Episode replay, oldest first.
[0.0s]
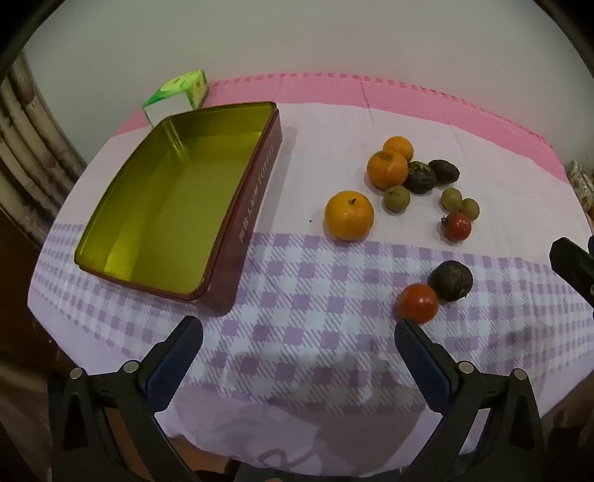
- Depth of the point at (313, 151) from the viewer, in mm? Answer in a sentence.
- The depth is 252 mm.
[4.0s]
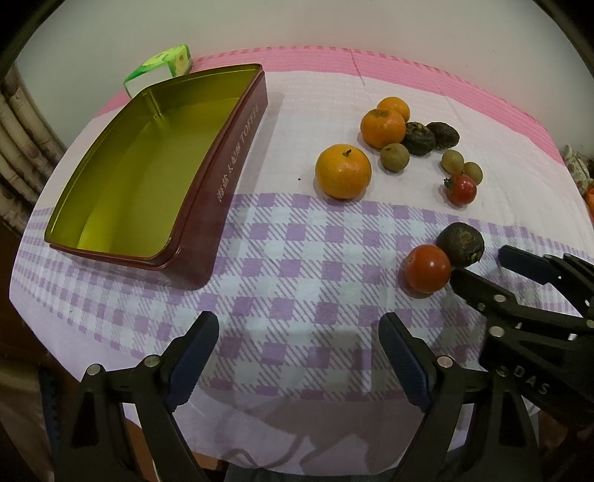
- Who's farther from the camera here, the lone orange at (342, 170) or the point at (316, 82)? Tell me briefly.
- Farther: the point at (316, 82)
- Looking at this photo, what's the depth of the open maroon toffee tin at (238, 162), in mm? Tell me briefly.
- 170 mm, roughly.
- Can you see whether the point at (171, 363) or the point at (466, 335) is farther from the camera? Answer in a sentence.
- The more distant is the point at (466, 335).
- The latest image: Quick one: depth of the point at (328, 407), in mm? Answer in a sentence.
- I'd estimate 110 mm.
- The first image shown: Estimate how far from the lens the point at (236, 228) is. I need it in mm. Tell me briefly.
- Around 164 mm.
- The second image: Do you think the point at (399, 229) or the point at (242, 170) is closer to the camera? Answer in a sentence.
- The point at (399, 229) is closer to the camera.
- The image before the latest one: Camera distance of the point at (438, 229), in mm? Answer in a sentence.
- The depth is 193 mm.
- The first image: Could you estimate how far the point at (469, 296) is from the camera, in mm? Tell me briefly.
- Around 160 mm.
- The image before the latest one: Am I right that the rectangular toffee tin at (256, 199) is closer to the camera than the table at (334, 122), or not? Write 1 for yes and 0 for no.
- 1
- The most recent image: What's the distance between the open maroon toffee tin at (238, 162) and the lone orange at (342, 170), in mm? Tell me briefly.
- Around 85 mm.
